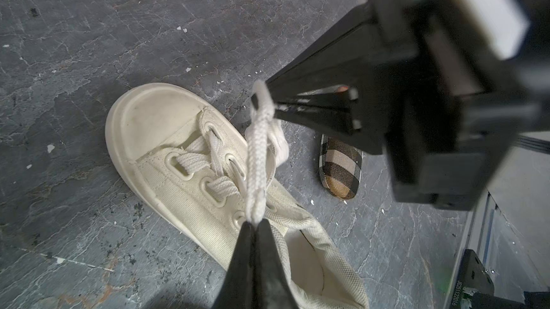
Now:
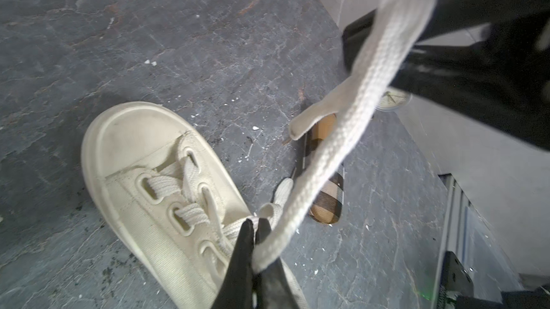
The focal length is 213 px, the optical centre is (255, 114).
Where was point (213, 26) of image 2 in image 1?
[240, 1]
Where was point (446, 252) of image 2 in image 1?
[466, 249]
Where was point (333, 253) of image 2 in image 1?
[347, 229]
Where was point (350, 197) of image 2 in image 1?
[367, 179]
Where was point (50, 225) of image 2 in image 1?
[92, 159]
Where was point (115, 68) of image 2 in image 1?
[151, 30]
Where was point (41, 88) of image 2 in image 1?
[87, 41]
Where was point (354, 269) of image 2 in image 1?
[366, 247]
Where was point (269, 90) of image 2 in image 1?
hidden
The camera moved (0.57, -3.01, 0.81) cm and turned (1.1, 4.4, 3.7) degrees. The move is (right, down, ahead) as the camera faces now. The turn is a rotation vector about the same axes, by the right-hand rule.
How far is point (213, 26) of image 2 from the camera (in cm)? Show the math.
Match in image 1: (240, 1)
Lens distortion: small, but non-square pixels can throw off triangulation
Depth by eye ≈ 32.2 cm
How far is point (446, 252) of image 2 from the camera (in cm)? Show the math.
Match in image 1: (466, 249)
Lens distortion: small, but non-square pixels can throw off triangulation
Depth by eye ≈ 40.4 cm
